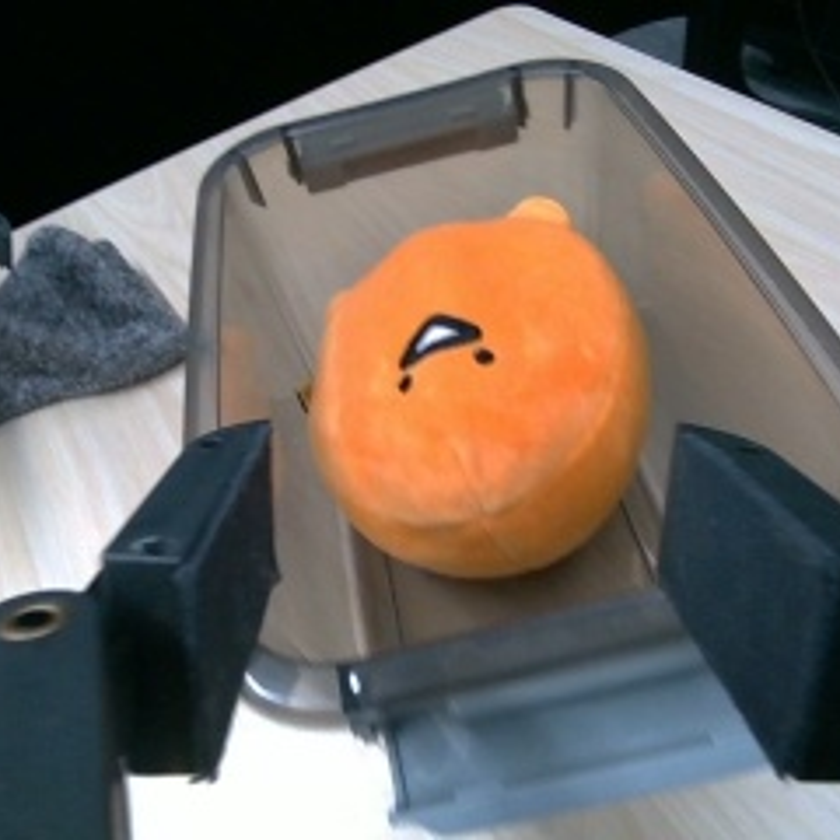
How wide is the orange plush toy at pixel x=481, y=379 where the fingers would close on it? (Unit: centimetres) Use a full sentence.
The span of the orange plush toy at pixel x=481, y=379 from edge to edge is 11.3cm.
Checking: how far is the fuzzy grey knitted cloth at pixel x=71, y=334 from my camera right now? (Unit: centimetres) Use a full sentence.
The depth of the fuzzy grey knitted cloth at pixel x=71, y=334 is 39.7cm.
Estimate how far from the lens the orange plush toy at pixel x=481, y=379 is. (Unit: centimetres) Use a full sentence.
The distance from the camera to the orange plush toy at pixel x=481, y=379 is 22.8cm.
